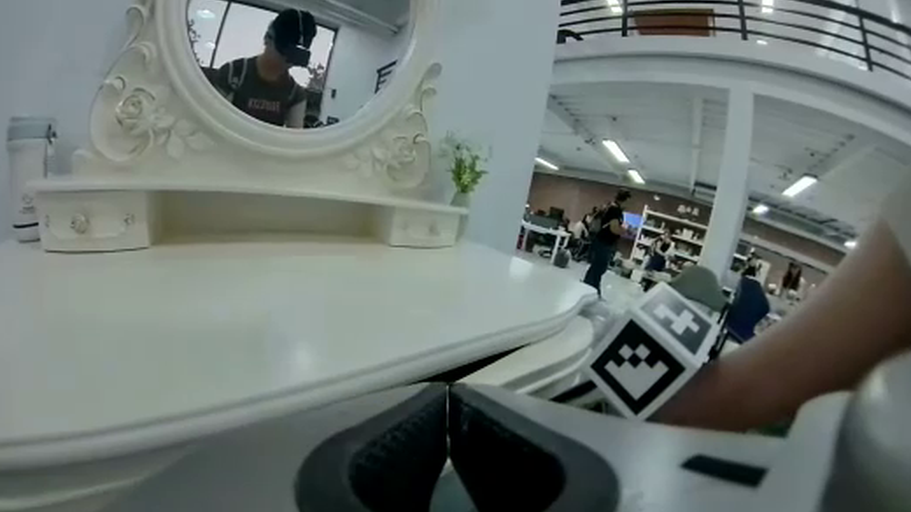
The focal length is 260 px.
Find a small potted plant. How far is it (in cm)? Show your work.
Pixel: (465, 156)
Edge pixels: (465, 139), (465, 206)
Size in the image = 206 - 139 = 67 px
Actual size ≈ 16.8 cm
Depth = focal length · actual size / size in the image = 260 · 16.8 / 67 = 65.2 cm
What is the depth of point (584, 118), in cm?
366.4
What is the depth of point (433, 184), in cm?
65.3
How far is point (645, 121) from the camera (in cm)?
304.9
